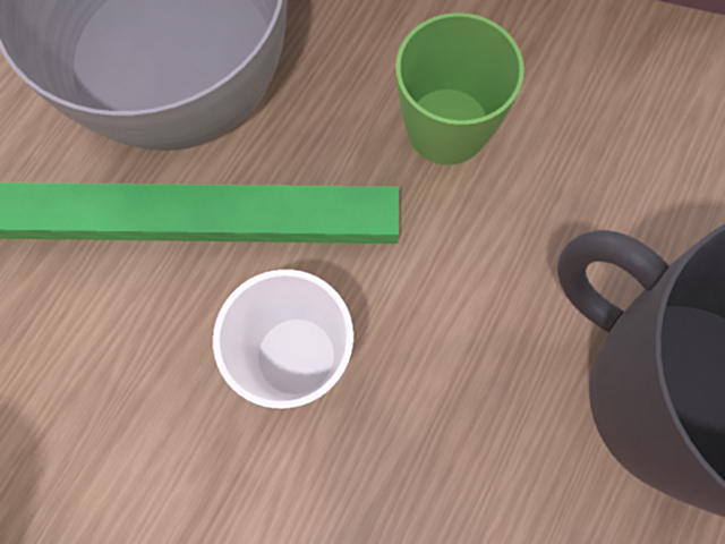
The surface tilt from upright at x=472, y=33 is 5 degrees.
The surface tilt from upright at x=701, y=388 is 90 degrees.
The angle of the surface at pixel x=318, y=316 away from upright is 12 degrees.
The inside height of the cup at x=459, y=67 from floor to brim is 43 mm.
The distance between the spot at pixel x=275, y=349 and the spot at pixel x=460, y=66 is 140 mm.
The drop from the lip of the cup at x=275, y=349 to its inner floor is 40 mm.
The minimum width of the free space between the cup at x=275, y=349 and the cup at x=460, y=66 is 72 mm.
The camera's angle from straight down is 17 degrees.
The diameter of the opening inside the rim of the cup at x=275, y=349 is 43 mm.
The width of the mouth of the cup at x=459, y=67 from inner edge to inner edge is 44 mm.
